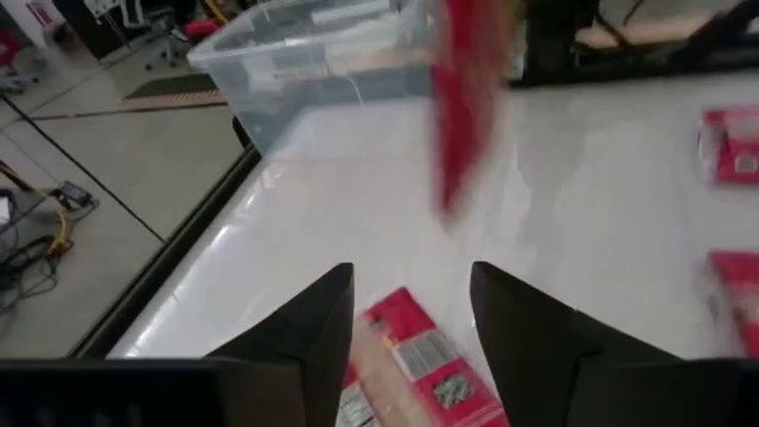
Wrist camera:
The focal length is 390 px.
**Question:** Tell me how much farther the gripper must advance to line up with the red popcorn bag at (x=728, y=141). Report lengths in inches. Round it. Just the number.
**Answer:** 9

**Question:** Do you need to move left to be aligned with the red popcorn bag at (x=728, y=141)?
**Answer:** no

